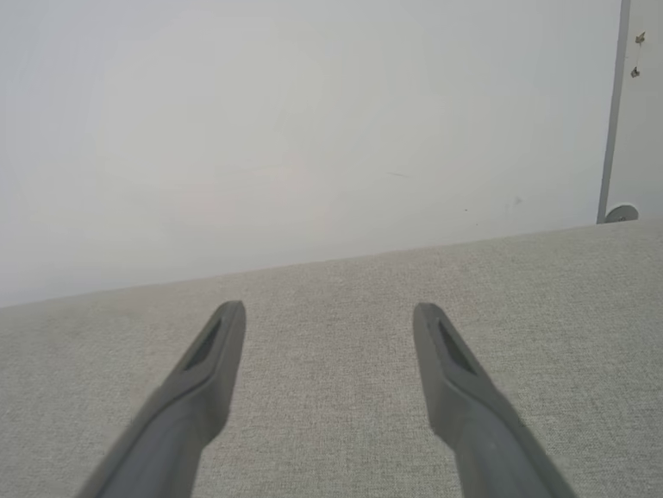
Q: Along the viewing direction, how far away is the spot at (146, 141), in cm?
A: 51.6 cm
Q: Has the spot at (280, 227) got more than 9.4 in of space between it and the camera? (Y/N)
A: Y
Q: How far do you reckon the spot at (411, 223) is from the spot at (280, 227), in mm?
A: 171 mm
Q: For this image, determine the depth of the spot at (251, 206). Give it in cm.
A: 55.2 cm
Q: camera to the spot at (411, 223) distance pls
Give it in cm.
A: 55.0 cm
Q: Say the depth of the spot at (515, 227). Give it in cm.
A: 54.4 cm
